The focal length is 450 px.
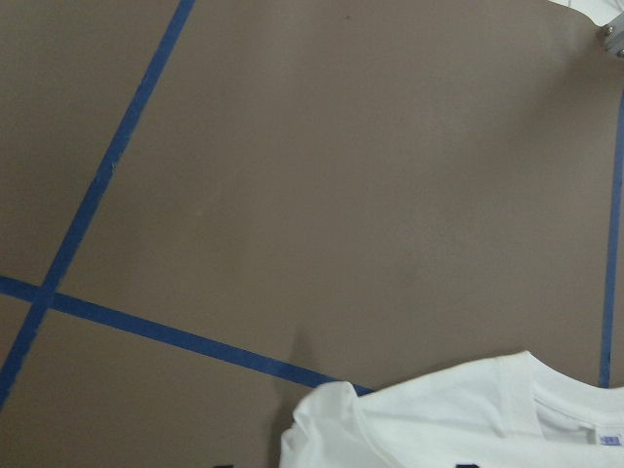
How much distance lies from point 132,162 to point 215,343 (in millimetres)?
132

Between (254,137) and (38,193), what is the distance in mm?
144

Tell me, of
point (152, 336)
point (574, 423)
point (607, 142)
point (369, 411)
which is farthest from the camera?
point (607, 142)

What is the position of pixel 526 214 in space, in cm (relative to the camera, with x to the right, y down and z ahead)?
(17.5, -1.8, 37.1)

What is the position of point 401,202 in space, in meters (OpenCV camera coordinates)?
(0.067, -0.026, 0.345)

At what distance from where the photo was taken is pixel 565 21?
0.439m

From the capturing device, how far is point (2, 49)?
0.301m

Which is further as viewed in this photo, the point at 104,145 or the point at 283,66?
the point at 283,66

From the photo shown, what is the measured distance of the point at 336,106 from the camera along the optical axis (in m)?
0.352

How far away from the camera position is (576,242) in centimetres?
37.7

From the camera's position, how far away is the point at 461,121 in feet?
1.239

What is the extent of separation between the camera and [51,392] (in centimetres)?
25.9

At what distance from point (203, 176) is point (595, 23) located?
417 mm

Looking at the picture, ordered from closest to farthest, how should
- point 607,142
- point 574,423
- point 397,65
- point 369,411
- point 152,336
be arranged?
point 152,336 < point 369,411 < point 574,423 < point 397,65 < point 607,142

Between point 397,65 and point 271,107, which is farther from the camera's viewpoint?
point 397,65

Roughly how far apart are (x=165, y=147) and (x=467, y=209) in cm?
23.1

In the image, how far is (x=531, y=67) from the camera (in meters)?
0.413

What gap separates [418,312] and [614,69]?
0.329 meters

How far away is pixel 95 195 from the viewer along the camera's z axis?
291 millimetres

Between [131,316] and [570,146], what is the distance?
15.13 inches

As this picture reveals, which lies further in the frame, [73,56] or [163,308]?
[73,56]

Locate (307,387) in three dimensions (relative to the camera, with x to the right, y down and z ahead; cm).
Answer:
(-0.3, 9.8, 29.4)

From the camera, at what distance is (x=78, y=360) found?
267 millimetres
